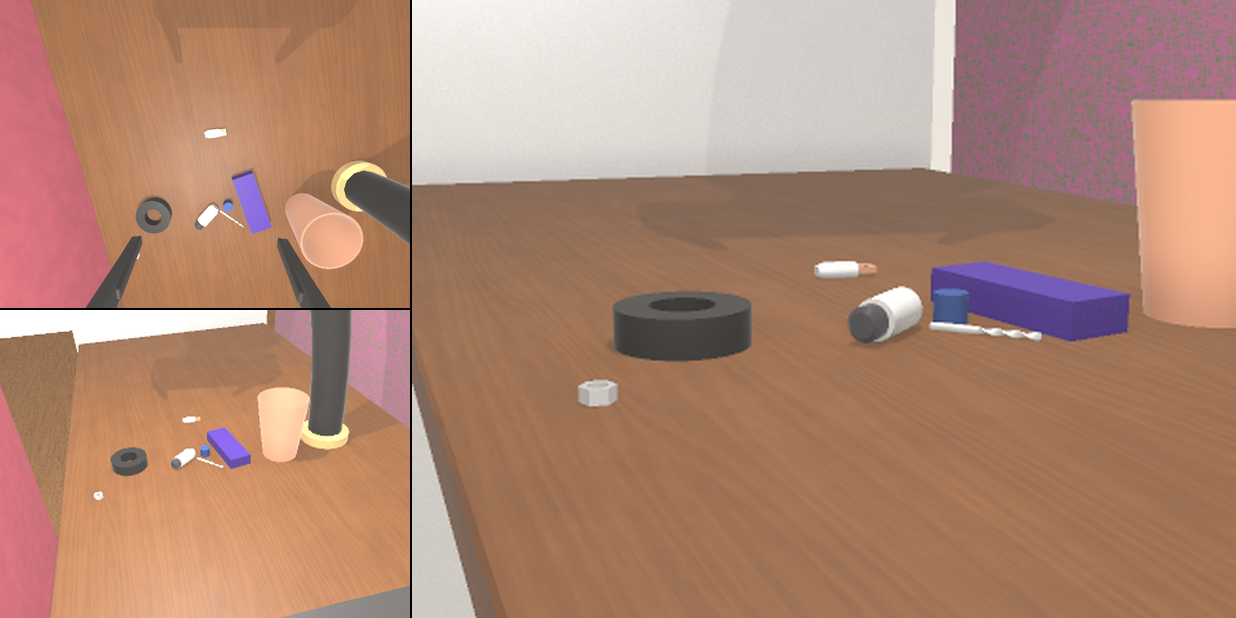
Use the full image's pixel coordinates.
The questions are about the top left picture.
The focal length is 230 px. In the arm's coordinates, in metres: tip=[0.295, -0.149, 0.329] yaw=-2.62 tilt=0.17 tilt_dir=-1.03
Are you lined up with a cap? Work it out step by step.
Cap: at (227, 205)
Where the gripper would land: (210, 155)
Gap right in the picture ≈ 0.032 m
Gap up in the picture ≈ -0.090 m
Picture right, in the arm's axes = (cos(yaw), sin(yaw)) = (cos(-2.62), sin(-2.62)) = (-0.867, -0.498)
Picture up, in the arm's axes = (-sin(yaw), cos(yaw)) = (0.498, -0.867)
Move = gap right · picture right + gap up · picture up = 0.032 · (-0.867, -0.498) + (-0.090) · (0.498, -0.867) = (-0.073, 0.062) m
New position = tip + move = (0.295, -0.149) + (-0.073, 0.062) = (0.222, -0.087) m
Distance to move = √((-0.073)² + 0.062²) = 0.096 m
Lined up (within 0.02 m)? 0.096 ≥ 0.02, so no
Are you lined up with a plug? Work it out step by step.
Plug: at (215, 133)
Where the gripper would land: (210, 155)
Gap right in the picture ≈ 0.008 m
Gap up in the picture ≈ 0.042 m
Picture right, in the arm's axes = (cos(yaw), sin(yaw)) = (cos(-2.62), sin(-2.62)) = (-0.867, -0.498)
Picture up, in the arm's axes = (-sin(yaw), cos(yaw)) = (0.498, -0.867)
Move = gap right · picture right + gap up · picture up = 0.008 · (-0.867, -0.498) + 0.042 · (0.498, -0.867) = (0.014, -0.040) m
New position = tip + move = (0.295, -0.149) + (0.014, -0.040) = (0.309, -0.189) m
Distance to move = √(0.014² + (-0.040)²) = 0.042 m
Lined up (within 0.02 m)? 0.042 ≥ 0.02, so no
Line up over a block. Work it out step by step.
Block: at (251, 201)
Where the gripper would land: (210, 155)
Gap right in the picture ≈ 0.074 m
Gap up in the picture ≈ -0.080 m
Picture right, in the arm's axes = (cos(yaw), sin(yaw)) = (cos(-2.62), sin(-2.62)) = (-0.867, -0.498)
Picture up, in the arm's axes = (-sin(yaw), cos(yaw)) = (0.498, -0.867)
Move = gap right · picture right + gap up · picture up = 0.074 · (-0.867, -0.498) + (-0.080) · (0.498, -0.867) = (-0.104, 0.033) m
New position = tip + move = (0.295, -0.149) + (-0.104, 0.033) = (0.191, -0.116) m
Distance to move = √((-0.104)² + 0.033²) = 0.109 m
Lined up before the move (within 0.02 m)? 0.109 ≥ 0.02, so no
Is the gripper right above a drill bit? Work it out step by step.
Drill bit: at (230, 217)
Where the gripper would land: (210, 155)
Gap right in the picture ≈ 0.037 m
Gap up in the picture ≈ -0.120 m
Picture right, in the arm's axes = (cos(yaw), sin(yaw)) = (cos(-2.62), sin(-2.62)) = (-0.867, -0.498)
Picture up, in the arm's axes = (-sin(yaw), cos(yaw)) = (0.498, -0.867)
Move = gap right · picture right + gap up · picture up = 0.037 · (-0.867, -0.498) + (-0.120) · (0.498, -0.867) = (-0.092, 0.086) m
New position = tip + move = (0.295, -0.149) + (-0.092, 0.086) = (0.203, -0.063) m
Distance to move = √((-0.092)² + 0.086²) = 0.126 m
Lined up (within 0.02 m)? 0.126 ≥ 0.02, so no
